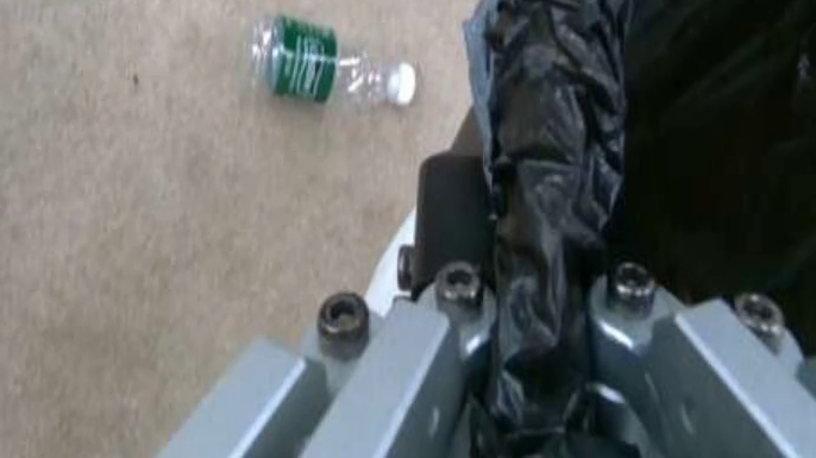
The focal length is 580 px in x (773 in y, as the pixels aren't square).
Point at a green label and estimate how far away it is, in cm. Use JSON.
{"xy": [309, 52], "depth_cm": 54.1}
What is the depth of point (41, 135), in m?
0.472
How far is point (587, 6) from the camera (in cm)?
11.0
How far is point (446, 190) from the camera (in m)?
0.123
